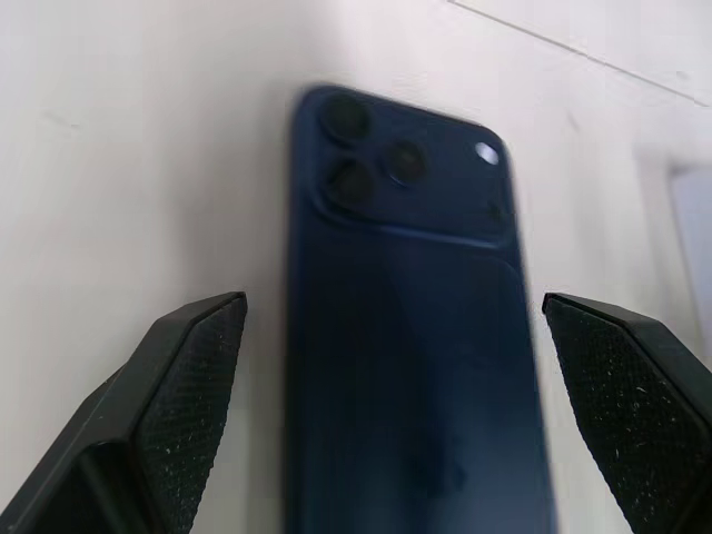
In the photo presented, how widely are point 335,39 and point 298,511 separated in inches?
5.37

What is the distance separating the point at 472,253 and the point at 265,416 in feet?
0.240

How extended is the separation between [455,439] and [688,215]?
0.182 metres

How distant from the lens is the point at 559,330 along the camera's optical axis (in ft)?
0.312

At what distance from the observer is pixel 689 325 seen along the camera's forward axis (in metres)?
0.194

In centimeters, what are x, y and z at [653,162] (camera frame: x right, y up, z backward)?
(14.7, 5.3, -21.4)

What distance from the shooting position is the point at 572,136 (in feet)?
0.626

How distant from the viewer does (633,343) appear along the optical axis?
2.78 inches

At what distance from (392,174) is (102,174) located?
0.236 feet

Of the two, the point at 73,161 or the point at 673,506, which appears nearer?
the point at 673,506

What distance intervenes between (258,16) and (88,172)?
0.233ft

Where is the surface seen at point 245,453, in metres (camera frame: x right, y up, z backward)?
(-0.024, -0.040, -0.095)

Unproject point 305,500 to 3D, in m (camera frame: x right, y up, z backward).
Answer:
(-0.010, -0.048, -0.091)

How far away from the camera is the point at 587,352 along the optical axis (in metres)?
0.084

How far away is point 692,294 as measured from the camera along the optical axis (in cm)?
20.0

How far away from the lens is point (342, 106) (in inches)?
4.69

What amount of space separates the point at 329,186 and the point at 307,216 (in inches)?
0.42

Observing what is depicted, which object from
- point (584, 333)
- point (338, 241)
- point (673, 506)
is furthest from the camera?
point (338, 241)

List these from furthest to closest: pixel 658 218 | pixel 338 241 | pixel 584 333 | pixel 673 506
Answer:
pixel 658 218 > pixel 338 241 > pixel 584 333 > pixel 673 506

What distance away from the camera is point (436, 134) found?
134 millimetres

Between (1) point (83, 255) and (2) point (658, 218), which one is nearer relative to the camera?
(1) point (83, 255)

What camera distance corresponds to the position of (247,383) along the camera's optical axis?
0.325 feet

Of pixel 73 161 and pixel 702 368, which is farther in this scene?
pixel 73 161
